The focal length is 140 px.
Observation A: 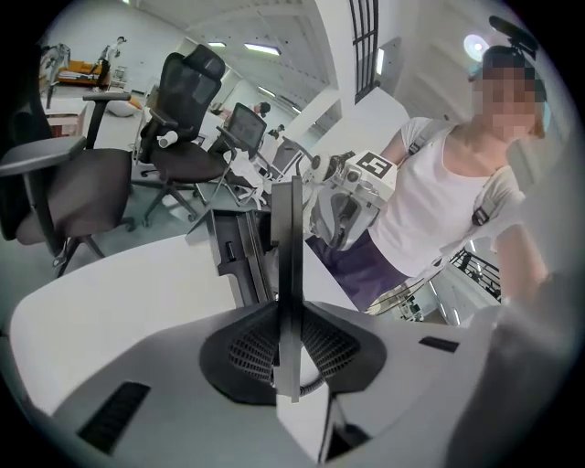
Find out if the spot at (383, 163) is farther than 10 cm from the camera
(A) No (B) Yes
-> (B)
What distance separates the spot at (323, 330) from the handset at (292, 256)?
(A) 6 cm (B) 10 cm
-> (A)
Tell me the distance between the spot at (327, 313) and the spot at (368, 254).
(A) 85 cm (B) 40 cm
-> (B)
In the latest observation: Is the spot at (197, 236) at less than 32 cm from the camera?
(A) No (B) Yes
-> (B)
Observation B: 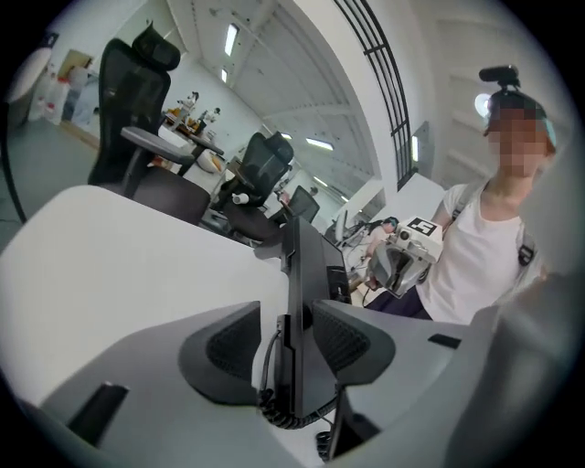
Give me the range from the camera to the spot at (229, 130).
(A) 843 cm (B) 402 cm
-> (B)
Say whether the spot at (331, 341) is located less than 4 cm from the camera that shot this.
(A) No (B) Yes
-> (A)
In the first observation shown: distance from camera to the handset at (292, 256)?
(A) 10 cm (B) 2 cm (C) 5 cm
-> (A)
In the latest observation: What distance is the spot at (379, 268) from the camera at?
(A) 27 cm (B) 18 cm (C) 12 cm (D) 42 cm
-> (B)
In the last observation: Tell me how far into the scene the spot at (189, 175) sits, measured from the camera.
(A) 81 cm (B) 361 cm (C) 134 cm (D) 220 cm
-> (D)
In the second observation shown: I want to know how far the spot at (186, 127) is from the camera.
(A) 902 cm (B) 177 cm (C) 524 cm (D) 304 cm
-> (D)
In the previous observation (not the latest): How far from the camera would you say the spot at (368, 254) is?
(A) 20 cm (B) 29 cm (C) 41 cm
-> (C)
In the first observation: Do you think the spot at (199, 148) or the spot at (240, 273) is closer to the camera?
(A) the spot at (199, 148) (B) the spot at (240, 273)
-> (B)
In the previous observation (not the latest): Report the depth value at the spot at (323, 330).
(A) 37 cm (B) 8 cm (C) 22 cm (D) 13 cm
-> (B)
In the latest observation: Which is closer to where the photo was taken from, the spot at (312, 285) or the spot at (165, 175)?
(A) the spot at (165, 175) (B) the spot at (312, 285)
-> (B)
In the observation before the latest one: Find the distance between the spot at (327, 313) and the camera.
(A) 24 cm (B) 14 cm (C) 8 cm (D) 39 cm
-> (C)
